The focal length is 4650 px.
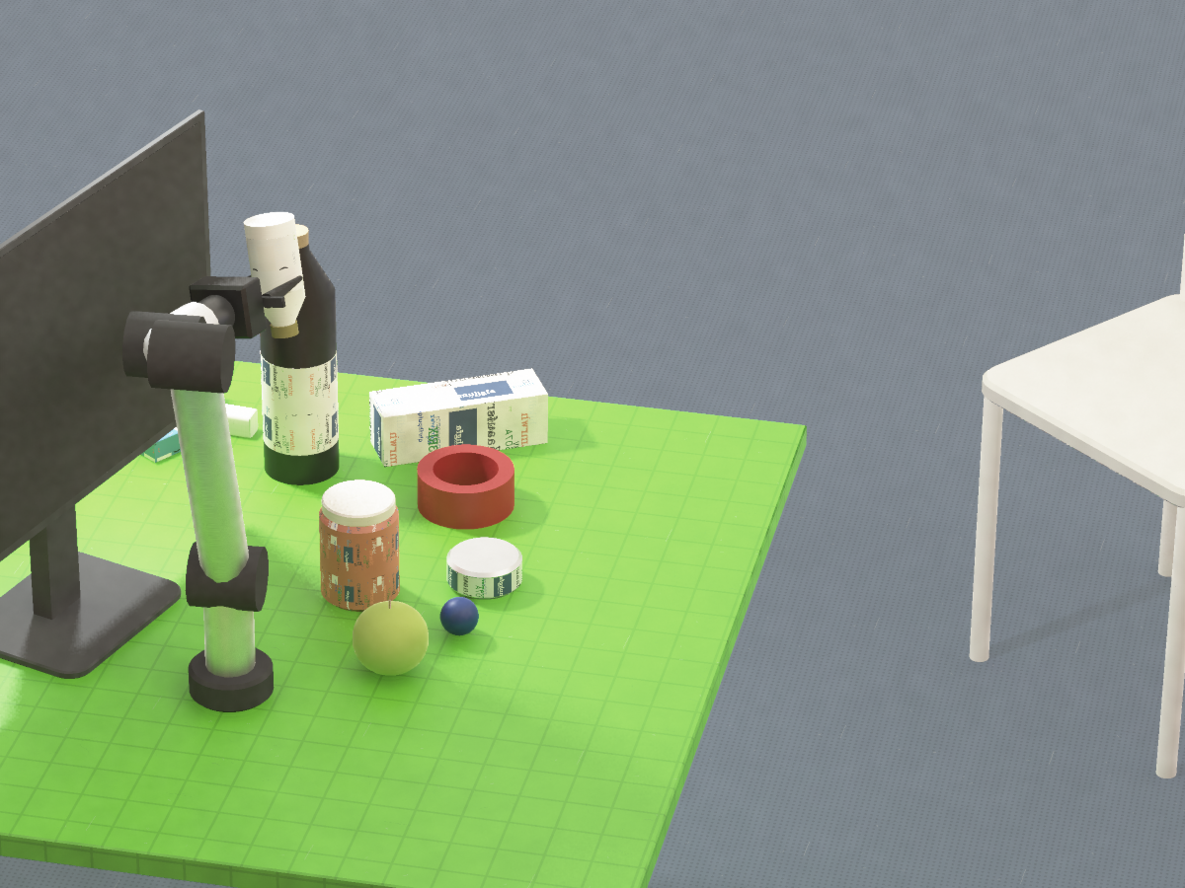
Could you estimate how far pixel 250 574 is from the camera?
4.918m

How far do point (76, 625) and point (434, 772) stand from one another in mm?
485

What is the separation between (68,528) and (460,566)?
43.8 centimetres

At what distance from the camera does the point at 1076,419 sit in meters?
6.354

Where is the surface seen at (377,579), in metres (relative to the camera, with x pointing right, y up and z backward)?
(-0.238, -0.150, -5.150)

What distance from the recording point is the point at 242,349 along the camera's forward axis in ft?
24.498

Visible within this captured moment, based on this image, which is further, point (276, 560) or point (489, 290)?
point (489, 290)

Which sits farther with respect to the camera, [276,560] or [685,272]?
[685,272]

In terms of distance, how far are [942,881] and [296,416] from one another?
1.315 metres

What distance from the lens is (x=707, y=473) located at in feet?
17.854

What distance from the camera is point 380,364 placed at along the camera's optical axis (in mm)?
7428

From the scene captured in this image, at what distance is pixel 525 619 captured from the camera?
16.927 feet

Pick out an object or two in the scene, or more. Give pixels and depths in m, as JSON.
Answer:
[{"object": "bottle", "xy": [276, 265], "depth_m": 5.064}, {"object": "ball", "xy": [459, 616], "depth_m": 5.102}]

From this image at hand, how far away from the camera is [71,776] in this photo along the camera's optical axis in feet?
16.022

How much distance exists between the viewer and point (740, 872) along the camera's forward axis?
244.66 inches

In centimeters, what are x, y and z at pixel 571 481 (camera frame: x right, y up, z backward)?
(-2.5, -4.3, -542.4)

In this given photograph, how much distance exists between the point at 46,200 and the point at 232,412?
2.505m
